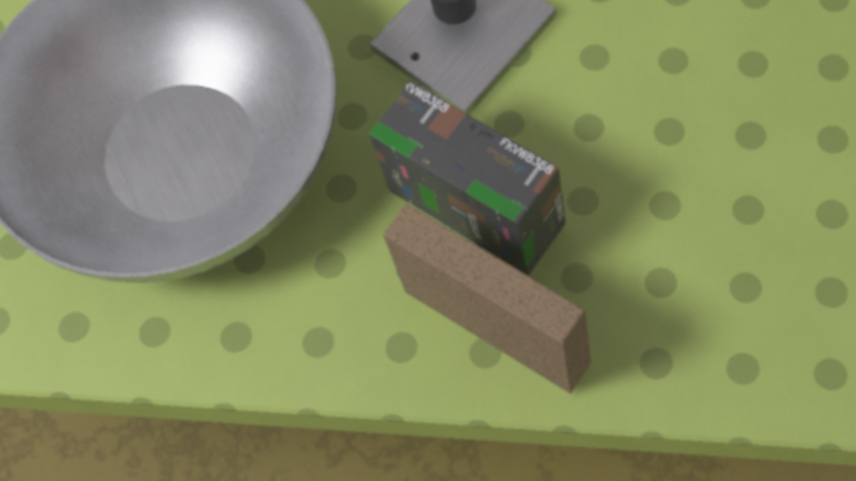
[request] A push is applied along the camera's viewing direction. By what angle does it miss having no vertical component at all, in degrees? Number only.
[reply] 66
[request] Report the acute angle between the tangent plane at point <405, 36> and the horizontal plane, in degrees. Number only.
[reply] 0
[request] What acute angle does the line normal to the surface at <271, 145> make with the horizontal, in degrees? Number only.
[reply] 62
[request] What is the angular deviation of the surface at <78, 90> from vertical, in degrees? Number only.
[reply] 56
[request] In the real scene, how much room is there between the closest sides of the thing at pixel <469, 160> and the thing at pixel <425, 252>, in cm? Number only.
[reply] 2.2
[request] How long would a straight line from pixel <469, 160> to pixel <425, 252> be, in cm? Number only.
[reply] 5.6
